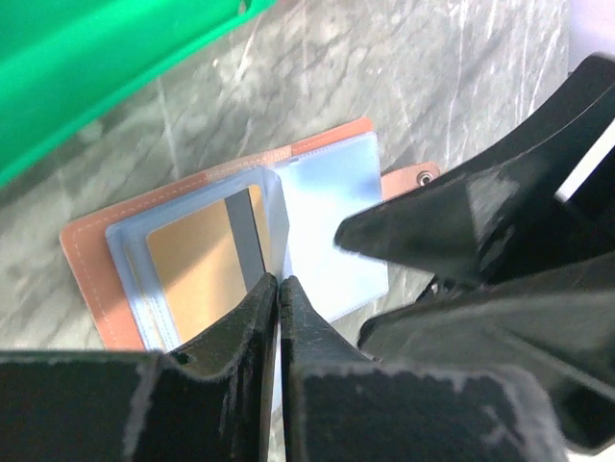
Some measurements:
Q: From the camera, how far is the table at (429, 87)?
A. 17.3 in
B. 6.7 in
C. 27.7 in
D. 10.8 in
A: D.
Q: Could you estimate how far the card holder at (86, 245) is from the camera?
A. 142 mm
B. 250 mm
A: A.
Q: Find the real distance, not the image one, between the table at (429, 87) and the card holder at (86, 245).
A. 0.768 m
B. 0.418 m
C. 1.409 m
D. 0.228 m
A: D.
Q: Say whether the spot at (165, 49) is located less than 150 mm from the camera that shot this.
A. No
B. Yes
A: B.
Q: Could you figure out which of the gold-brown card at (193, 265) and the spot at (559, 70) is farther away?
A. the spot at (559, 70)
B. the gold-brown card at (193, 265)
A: A.
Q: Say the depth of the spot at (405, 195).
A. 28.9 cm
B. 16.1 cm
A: B.
